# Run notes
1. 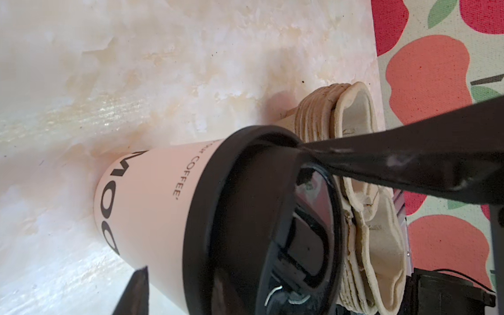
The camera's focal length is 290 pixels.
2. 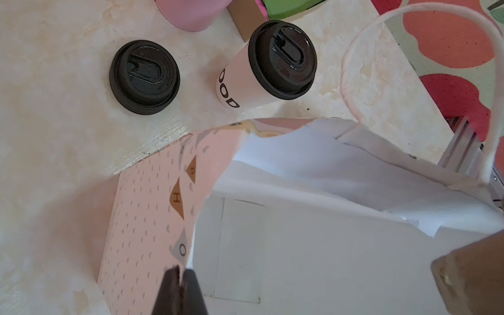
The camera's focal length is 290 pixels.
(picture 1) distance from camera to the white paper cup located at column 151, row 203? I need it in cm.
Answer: 12.7
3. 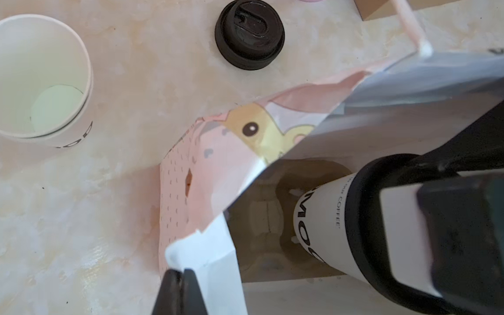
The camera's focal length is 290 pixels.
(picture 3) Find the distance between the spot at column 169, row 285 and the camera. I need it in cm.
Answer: 8.7
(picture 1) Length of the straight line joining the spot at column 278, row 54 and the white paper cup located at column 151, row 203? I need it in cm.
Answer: 26.6
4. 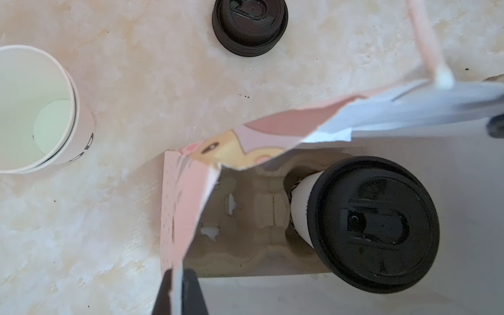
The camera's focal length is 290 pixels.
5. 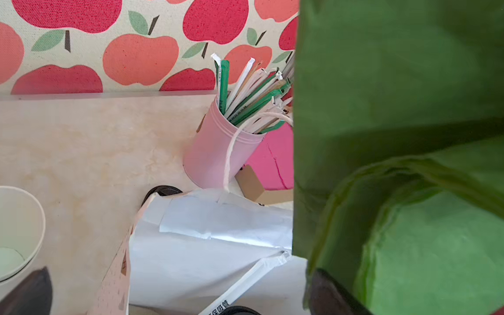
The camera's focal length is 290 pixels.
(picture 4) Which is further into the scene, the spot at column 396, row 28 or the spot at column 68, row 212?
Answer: spot at column 396, row 28
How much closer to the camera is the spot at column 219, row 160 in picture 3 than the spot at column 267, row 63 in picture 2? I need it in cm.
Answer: 21.5
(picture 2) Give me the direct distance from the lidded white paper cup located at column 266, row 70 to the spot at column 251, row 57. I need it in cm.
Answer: 2.1
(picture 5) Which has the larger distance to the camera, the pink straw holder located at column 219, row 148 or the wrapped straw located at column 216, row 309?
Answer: pink straw holder
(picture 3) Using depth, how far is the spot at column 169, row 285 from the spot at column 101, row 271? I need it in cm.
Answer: 25.2
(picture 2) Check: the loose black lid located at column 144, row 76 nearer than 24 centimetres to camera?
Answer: No
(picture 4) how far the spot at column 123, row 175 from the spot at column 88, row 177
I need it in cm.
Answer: 3.9
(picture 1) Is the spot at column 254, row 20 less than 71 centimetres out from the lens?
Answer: Yes
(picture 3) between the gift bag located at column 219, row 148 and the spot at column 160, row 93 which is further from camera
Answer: spot at column 160, row 93
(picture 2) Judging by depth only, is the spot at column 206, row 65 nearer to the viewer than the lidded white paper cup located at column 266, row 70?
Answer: No
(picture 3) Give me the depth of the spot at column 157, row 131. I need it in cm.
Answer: 32.8
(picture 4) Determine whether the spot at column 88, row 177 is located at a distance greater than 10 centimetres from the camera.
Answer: Yes
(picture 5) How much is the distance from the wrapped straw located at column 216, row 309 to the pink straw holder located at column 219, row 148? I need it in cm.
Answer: 23.5
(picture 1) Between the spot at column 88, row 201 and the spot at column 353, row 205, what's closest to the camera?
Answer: spot at column 88, row 201
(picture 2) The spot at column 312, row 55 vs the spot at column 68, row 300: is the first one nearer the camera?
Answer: No
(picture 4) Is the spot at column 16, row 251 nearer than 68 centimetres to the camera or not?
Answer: Yes
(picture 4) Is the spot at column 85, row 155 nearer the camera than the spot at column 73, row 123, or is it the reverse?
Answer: spot at column 73, row 123
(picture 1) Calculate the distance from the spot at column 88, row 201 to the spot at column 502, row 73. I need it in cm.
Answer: 71.8
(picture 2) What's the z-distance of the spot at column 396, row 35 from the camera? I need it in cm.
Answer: 76.9
